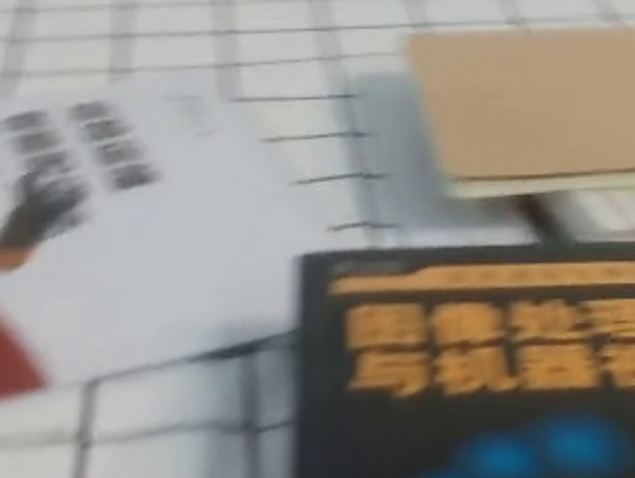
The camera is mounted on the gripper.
distance the spot at pixel (91, 308) and the spot at pixel (173, 71)
Give it in cm. -> Approx. 20.3 cm
Which one is less deep in the scene, the spot at pixel (421, 421) or the spot at pixel (432, 36)? -> The spot at pixel (421, 421)
Which is the more distant of the spot at pixel (470, 226) and the spot at pixel (173, 71)? -> The spot at pixel (173, 71)
Does the spot at pixel (91, 308) appear closer to the camera than the spot at pixel (304, 120) in this picture? Answer yes or no. -> Yes
please estimate depth for the spot at pixel (585, 191)
Give it in cm. -> Approx. 47.4 cm
